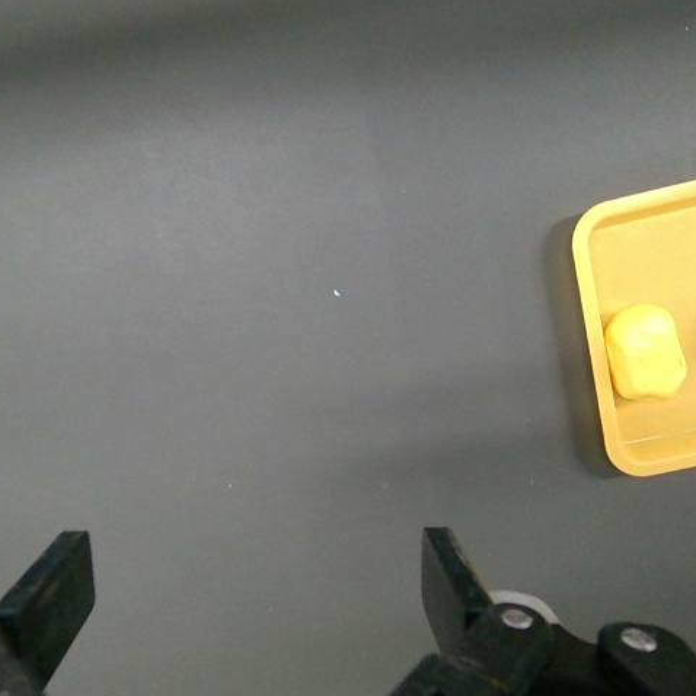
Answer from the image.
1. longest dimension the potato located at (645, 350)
about 0.081 m
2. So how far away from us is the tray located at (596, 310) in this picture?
about 0.512 m
